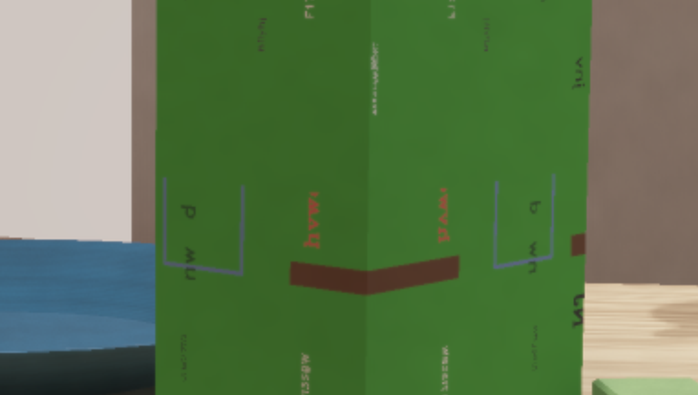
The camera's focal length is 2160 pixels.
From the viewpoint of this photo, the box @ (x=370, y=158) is 483 mm away.
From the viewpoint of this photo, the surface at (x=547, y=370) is 548 mm away.
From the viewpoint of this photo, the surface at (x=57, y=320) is 759 mm away.
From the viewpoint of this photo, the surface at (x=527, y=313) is 538 mm away.
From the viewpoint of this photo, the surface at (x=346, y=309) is 490 mm away.
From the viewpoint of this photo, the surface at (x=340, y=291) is 491 mm away.
